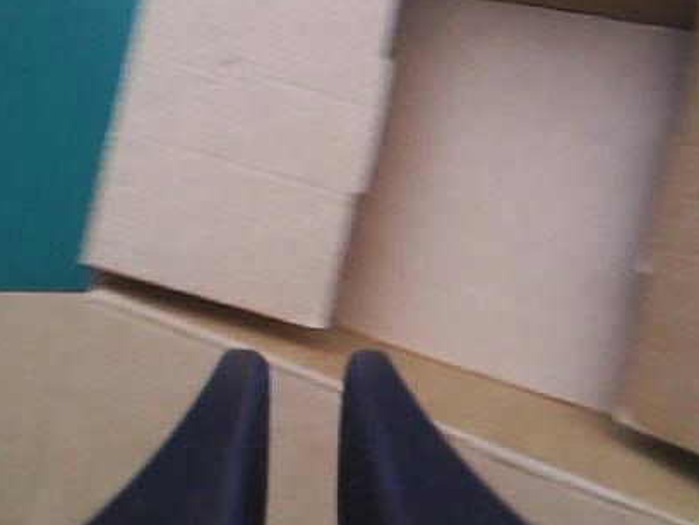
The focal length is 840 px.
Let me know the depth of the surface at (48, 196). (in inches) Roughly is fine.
About 18in.
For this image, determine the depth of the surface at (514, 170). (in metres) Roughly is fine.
About 0.41m.
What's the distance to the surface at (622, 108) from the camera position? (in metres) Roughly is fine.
About 0.41m.
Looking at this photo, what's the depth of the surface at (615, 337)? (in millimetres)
About 381mm.
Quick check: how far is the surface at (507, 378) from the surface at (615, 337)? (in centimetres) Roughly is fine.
About 5cm.
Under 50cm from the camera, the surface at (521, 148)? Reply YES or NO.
YES.
